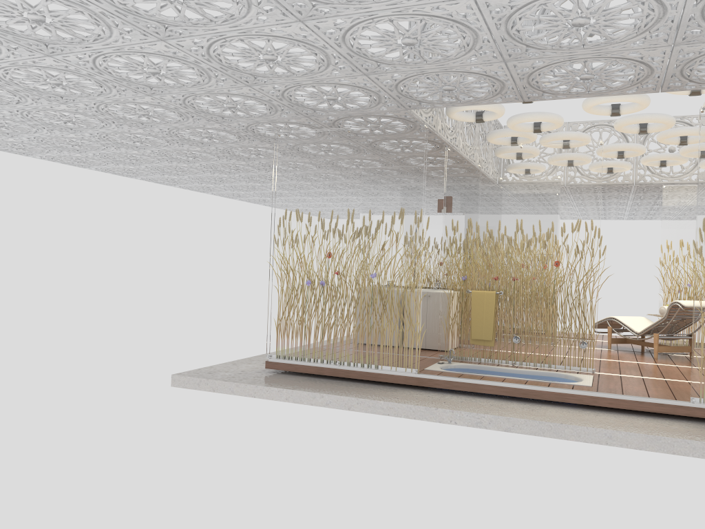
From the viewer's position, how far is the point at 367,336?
6543 millimetres

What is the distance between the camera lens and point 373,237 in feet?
21.4

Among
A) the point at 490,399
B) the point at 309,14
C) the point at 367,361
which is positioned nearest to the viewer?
the point at 309,14

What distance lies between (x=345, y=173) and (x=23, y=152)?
21.3ft

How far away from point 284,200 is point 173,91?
64.8 inches

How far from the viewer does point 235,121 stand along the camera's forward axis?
290 inches

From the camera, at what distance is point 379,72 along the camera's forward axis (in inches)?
210

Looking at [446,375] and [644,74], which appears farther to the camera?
[446,375]

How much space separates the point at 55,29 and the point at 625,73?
4.58 meters

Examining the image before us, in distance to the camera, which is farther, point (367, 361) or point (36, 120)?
point (36, 120)

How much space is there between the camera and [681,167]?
1102cm

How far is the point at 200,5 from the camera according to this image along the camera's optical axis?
13.4 ft

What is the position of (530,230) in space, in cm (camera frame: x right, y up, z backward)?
(208, 40, -712)

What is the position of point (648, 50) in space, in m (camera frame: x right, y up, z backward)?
(2.23, 1.61, -4.61)

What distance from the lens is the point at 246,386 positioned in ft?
20.8

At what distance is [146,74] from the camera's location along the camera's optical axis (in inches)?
221

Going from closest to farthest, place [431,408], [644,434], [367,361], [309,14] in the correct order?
[309,14] < [644,434] < [431,408] < [367,361]

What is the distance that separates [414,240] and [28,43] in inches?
153

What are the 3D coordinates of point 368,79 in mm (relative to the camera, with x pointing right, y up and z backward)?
(147, 1679, -5546)

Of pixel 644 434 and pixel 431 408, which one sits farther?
pixel 431 408

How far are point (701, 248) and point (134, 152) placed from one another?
26.4 ft

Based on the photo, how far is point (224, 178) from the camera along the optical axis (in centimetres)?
1241

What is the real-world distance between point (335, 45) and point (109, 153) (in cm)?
644
